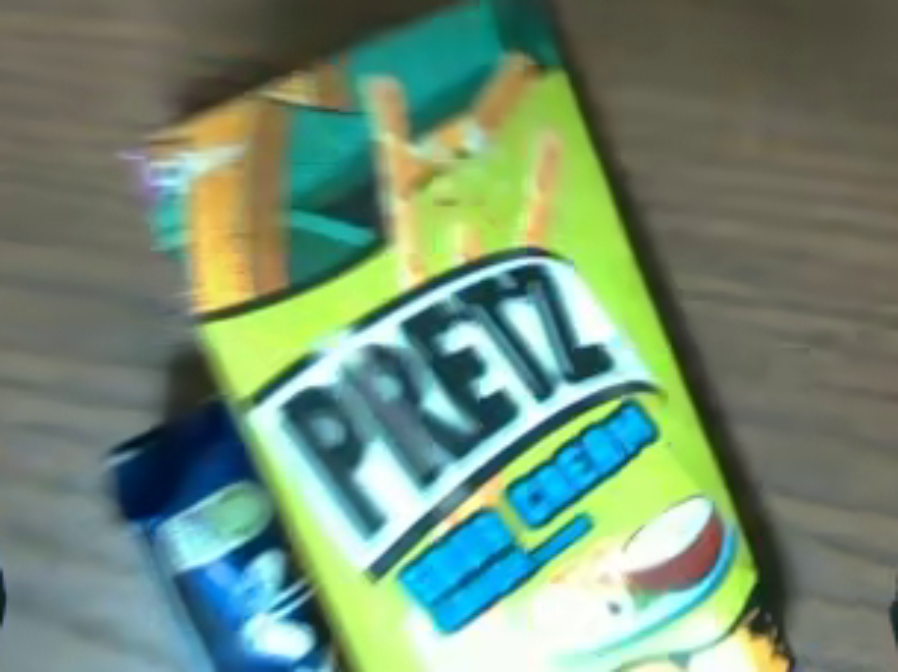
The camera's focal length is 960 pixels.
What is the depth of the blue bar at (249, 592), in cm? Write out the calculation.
True span ≈ 2.4 cm
Opposite edges: (188, 623), (299, 568)
Span in pixels = √((299 − 188)² + (623 − 568)²) = 124 px
Distance from the camera = focal length × true span ÷ span in pixels = 960 × 2.4 ÷ 124 = 18.6 cm
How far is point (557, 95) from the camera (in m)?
0.169
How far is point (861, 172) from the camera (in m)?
0.196
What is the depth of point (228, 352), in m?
0.172
